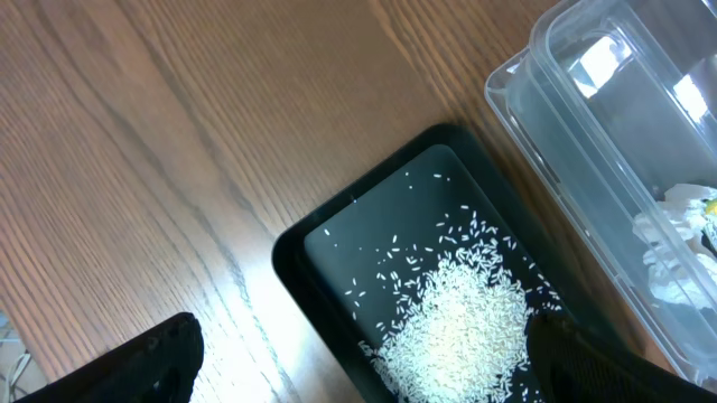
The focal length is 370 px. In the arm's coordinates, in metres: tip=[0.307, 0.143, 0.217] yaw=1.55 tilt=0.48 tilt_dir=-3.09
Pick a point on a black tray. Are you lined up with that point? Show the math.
Black tray: pixel (394, 203)
Where the gripper would land: (368, 247)
Offset right in the image ≈ 0.022 m
Offset up in the image ≈ 0.039 m
Image right, in the arm's axes = (cos(yaw), sin(yaw)) = (cos(1.55), sin(1.55)) = (0.021, 1.000)
Image up, in the arm's axes = (-sin(yaw), cos(yaw)) = (-1.000, 0.021)
Move = offset right × image right + offset up × image up = 0.022 × (0.021, 1.000) + 0.039 × (-1.000, 0.021) = (-0.039, 0.023) m
Goal = tip + move = (0.307, 0.143) + (-0.039, 0.023) = (0.268, 0.166) m
Distance to move = √((-0.039)² + 0.023²) = 0.045 m
Lined up (within 0.02 m)? 0.045 ≥ 0.02, so no
